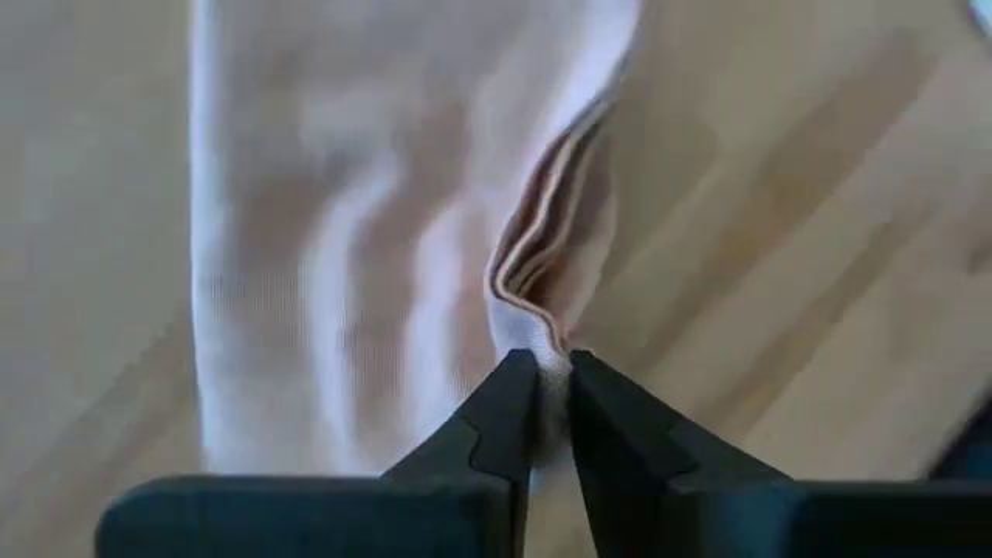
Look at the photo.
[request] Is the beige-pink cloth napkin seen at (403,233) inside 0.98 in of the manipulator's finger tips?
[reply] nope
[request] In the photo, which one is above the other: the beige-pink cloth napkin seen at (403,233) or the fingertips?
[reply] the beige-pink cloth napkin seen at (403,233)
